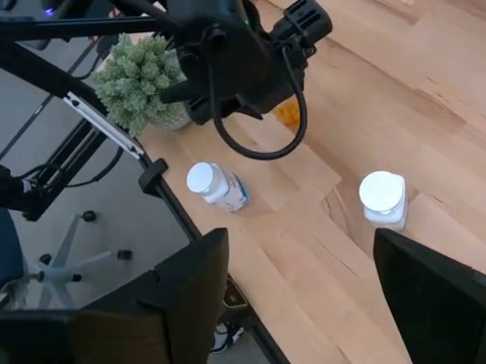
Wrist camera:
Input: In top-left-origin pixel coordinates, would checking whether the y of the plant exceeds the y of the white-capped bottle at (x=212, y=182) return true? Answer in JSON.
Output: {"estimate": "no"}
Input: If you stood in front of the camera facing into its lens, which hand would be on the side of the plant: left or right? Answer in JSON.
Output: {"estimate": "right"}
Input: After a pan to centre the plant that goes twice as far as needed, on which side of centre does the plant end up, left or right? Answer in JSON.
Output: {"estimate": "right"}
